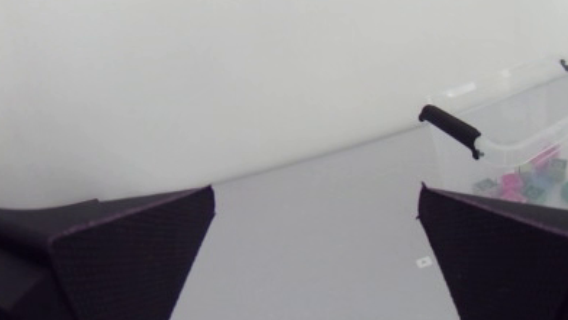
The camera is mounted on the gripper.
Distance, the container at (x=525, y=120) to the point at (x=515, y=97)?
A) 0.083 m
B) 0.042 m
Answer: B)
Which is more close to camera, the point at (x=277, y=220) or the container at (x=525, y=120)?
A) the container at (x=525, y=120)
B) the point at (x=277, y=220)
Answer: A)
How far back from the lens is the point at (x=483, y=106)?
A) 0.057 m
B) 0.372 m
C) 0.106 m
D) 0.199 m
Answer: B)
